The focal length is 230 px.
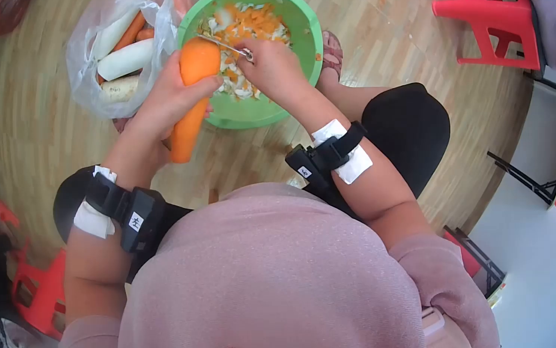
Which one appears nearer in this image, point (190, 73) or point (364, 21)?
point (190, 73)

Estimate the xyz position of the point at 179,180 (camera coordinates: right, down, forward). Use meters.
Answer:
(-0.309, 0.023, 0.676)

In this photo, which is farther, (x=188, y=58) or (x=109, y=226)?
(x=188, y=58)

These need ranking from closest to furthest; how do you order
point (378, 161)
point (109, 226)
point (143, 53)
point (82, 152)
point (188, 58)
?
point (109, 226), point (188, 58), point (378, 161), point (143, 53), point (82, 152)

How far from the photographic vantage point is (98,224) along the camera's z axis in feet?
0.561

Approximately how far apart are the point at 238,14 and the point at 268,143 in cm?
38.9

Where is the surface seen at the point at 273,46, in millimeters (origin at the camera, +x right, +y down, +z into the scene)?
(-5, -157, 253)

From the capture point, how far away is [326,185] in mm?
318

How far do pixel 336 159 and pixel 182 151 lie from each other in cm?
19.6

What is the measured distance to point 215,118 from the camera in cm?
49.8

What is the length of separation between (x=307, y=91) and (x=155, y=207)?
21.6 cm

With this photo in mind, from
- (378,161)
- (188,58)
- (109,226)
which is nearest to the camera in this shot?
(109,226)

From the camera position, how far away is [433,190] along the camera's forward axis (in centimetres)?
112.7

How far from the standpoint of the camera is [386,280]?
0.467 feet

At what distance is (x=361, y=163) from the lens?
0.853 feet

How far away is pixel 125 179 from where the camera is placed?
0.201m

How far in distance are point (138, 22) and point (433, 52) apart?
107.5cm

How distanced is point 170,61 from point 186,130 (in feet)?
0.301

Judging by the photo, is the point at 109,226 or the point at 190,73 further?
the point at 190,73

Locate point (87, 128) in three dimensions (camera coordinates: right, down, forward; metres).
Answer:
(-0.580, -0.125, 0.510)

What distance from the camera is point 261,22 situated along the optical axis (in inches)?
19.52

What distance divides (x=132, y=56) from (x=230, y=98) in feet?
0.939

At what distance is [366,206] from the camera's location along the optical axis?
0.925 feet
